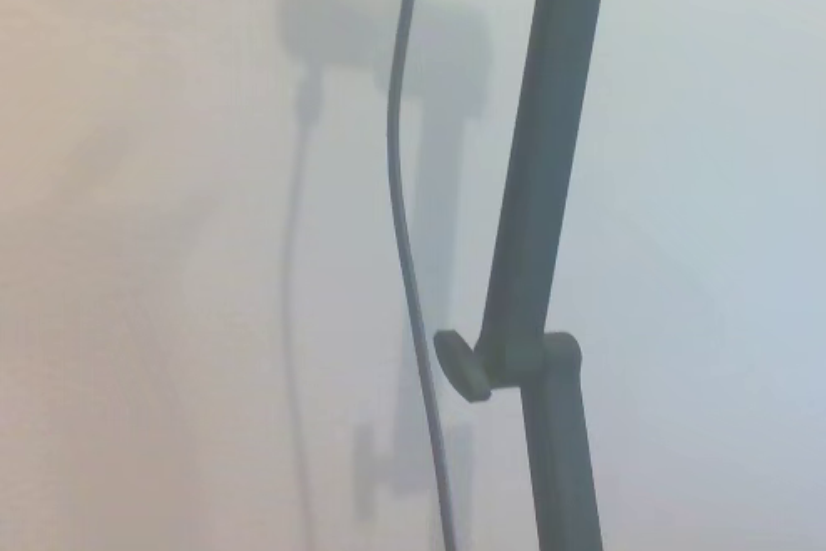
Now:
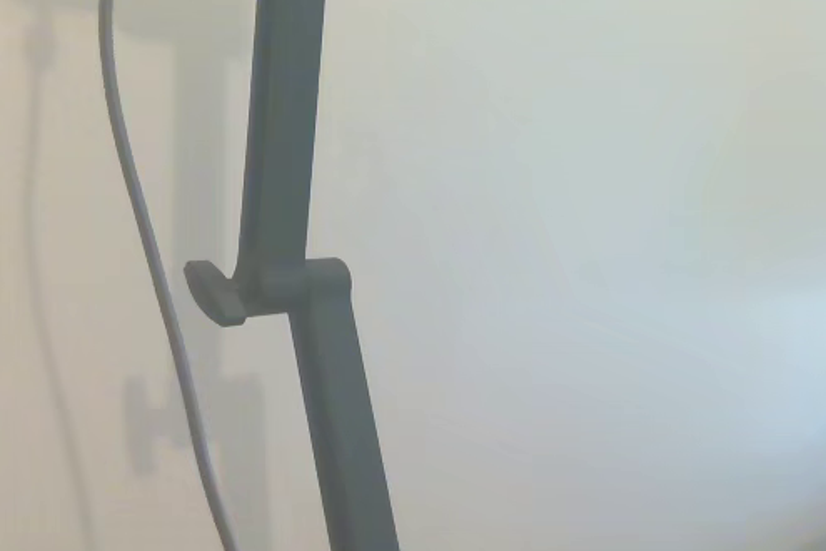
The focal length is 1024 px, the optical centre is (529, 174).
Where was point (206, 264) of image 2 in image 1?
[453, 335]
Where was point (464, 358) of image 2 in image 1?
[660, 419]
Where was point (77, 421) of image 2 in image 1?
[310, 464]
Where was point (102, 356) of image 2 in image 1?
[337, 402]
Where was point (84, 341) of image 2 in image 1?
[322, 387]
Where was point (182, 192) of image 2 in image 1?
[419, 246]
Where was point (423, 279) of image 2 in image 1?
[627, 338]
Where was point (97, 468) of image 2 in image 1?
[324, 510]
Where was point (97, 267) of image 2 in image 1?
[339, 316]
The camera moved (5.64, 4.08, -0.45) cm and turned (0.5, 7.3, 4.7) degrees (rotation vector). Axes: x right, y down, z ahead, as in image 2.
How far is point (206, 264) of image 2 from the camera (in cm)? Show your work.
Match in image 1: (453, 335)
Lens distortion: small
Corrected for the turn = (453, 335) rotated by (-0.5, -7.3, -4.7) degrees = (334, 358)
Shift in x = 334 - 206 = 128 px
Pixels from centre = 334 - 529 = -195 px
Depth = (focal length * move right - pixels from centre * move ahead) / shift = (1024 * 5.64 - (-195) * (-0.45)) / 128 = (5775.36 - 87.75) / 128 = 5687.61 / 128 = 44.4 cm
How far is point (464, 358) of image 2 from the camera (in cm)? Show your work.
Match in image 1: (660, 419)
Lens distortion: small
Corrected for the turn = (660, 419) rotated by (-0.5, -7.3, -4.7) degrees = (549, 420)
Shift in x = 549 - 464 = 85 px
Pixels from centre = 549 - 529 = 20 px
Depth = (focal length * move right - pixels from centre * move ahead) / shift = (1024 * 5.64 - 20 * (-0.45)) / 85 = (5775.36 - (-9)) / 85 = 5784.36 / 85 = 68.1 cm
